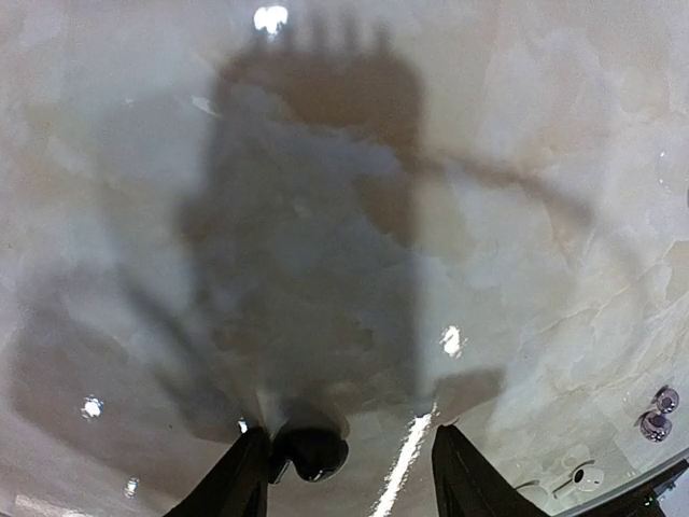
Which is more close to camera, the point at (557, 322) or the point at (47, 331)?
the point at (47, 331)
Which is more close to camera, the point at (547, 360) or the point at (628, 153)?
the point at (628, 153)
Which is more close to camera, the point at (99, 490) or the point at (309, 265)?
the point at (309, 265)
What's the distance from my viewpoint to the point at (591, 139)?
about 6.7cm
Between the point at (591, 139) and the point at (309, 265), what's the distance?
about 6.8cm
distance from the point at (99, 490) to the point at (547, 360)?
about 16.9cm
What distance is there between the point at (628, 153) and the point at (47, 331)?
about 15.0cm
